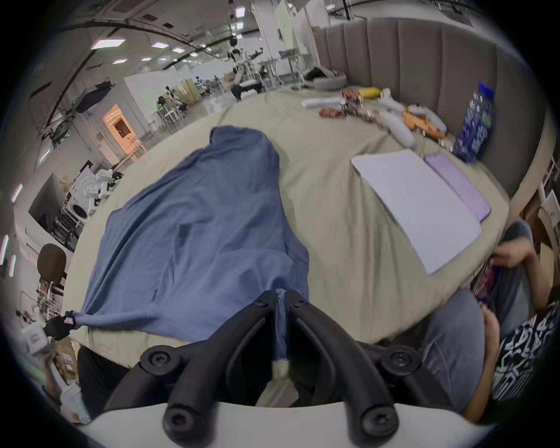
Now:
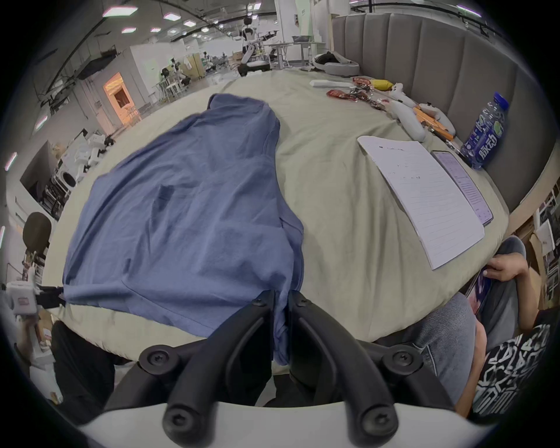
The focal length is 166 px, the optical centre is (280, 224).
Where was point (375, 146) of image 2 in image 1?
[368, 166]
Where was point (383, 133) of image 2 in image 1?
[375, 148]
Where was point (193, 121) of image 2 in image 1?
[198, 156]
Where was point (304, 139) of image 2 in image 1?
[302, 168]
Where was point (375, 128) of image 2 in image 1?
[368, 145]
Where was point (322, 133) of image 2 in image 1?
[318, 159]
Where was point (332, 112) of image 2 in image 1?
[326, 134]
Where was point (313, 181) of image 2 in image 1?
[314, 209]
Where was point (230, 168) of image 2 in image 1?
[240, 203]
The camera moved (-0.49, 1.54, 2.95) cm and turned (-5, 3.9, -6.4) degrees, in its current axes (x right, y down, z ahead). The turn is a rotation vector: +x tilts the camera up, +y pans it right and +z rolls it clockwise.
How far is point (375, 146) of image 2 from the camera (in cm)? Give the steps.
Match in image 1: (368, 166)
Lens distortion: too large to triangulate
Depth ≈ 20.1 cm
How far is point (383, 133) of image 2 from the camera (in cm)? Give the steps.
Match in image 1: (375, 148)
Lens distortion: too large to triangulate
Depth ≈ 22.2 cm
